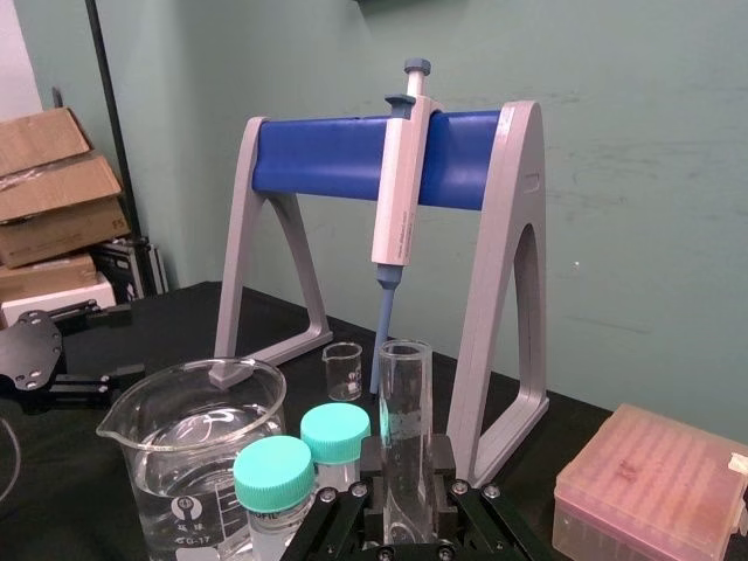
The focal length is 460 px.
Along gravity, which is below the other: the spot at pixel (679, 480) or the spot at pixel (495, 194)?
The spot at pixel (679, 480) is lower.

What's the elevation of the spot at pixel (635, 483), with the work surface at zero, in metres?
Its height is 0.050 metres.

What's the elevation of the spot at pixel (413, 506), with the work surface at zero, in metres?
It's 0.147 metres up.

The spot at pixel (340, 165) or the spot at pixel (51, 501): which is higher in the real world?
It's the spot at pixel (340, 165).

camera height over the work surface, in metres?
The camera is at 0.251 metres.

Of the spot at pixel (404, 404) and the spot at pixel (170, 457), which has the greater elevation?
The spot at pixel (404, 404) is higher.

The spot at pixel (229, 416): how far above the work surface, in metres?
Its height is 0.087 metres.

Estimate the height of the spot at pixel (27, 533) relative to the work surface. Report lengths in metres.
It's 0.000 metres up.

